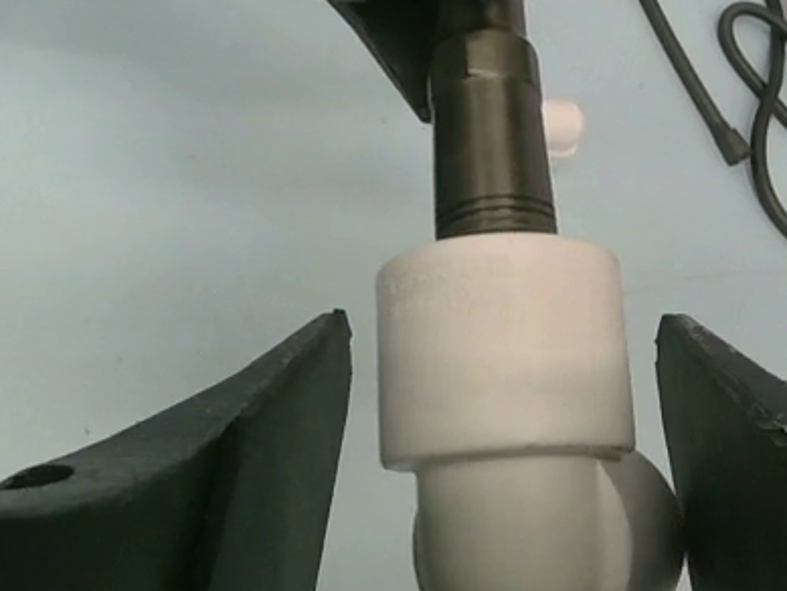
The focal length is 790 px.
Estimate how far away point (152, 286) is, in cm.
38.4
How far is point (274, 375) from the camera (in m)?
0.11
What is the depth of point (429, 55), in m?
0.15
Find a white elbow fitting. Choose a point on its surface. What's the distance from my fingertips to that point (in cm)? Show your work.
Where the fingertips would meet: pixel (502, 329), depth: about 14.9 cm
White elbow fitting: pixel (547, 523), depth: about 9.5 cm
Ahead = object depth - fingertip depth = 9.5 - 14.9 = -5.4 cm
Right of the fingertips: about 0.6 cm
Down from the fingertips: about 1.7 cm
Distance = sqrt(ahead^2 + right^2 + down^2) = sqrt((-5.4)^2 + 0.6^2 + 1.7^2) = 5.7 cm
